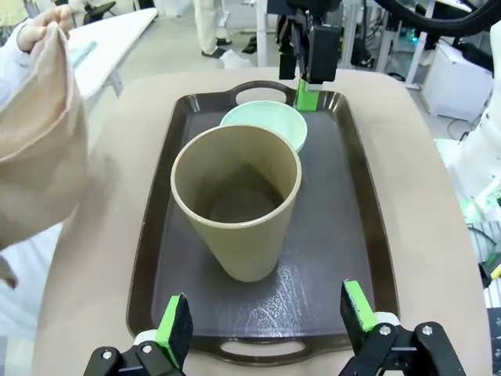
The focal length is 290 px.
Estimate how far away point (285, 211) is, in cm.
18.2
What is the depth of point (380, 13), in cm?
156.1
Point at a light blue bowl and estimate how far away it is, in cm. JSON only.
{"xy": [275, 117], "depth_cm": 39.1}
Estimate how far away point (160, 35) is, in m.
2.575
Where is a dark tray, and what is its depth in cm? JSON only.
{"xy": [337, 243], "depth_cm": 32.9}
